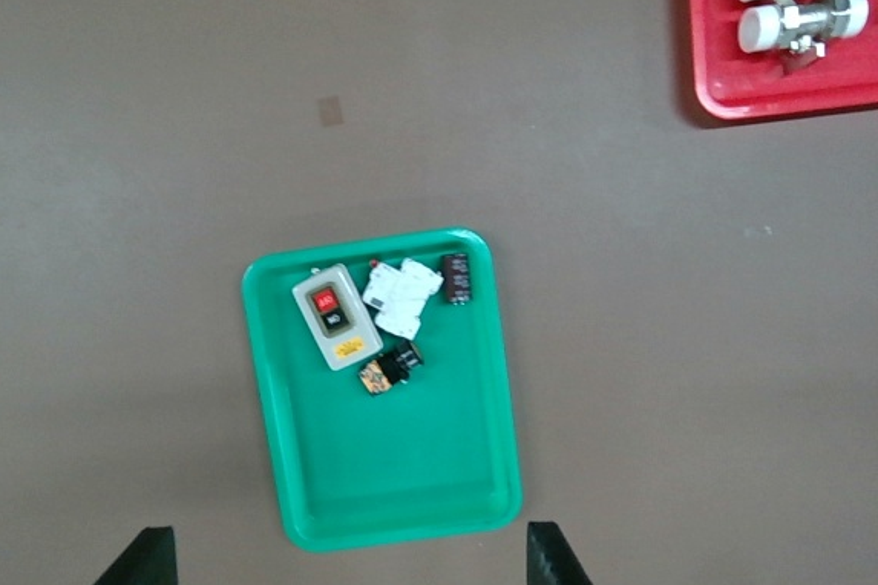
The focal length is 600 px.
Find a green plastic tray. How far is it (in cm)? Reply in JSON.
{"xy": [412, 461], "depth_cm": 66.7}
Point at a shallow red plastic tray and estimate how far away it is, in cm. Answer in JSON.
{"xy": [740, 86], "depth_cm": 61.3}
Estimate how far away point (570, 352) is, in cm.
65.1
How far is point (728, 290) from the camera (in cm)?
64.0
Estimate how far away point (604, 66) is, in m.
0.615
